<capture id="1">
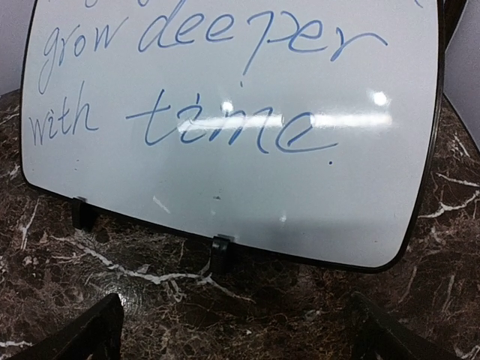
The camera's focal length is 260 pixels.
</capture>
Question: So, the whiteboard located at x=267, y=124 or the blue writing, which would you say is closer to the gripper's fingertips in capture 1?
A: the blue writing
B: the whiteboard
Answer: B

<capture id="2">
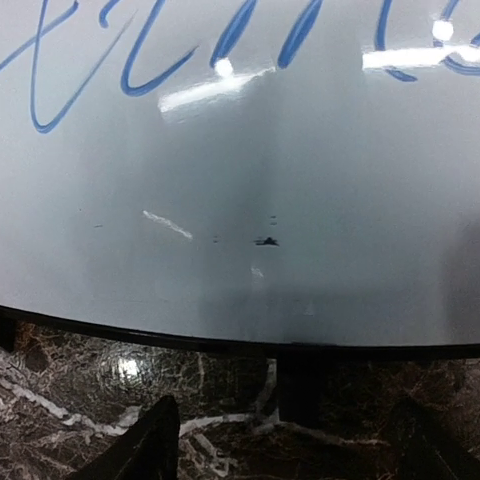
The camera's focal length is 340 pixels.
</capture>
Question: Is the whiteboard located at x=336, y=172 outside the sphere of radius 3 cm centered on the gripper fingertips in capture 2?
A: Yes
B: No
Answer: A

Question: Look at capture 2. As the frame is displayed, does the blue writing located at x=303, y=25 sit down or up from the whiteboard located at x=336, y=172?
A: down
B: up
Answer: B

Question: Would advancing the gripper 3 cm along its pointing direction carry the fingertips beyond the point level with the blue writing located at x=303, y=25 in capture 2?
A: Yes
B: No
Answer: A

